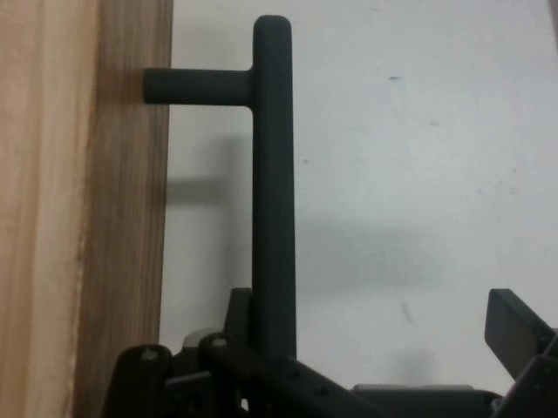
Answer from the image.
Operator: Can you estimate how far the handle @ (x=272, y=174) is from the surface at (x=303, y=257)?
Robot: 9.5 cm
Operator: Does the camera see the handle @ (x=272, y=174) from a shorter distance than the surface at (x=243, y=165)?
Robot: Yes
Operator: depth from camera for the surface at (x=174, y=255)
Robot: 25.1 cm
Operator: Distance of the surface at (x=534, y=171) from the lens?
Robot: 26.2 cm
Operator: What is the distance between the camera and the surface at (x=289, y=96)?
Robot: 17.3 cm
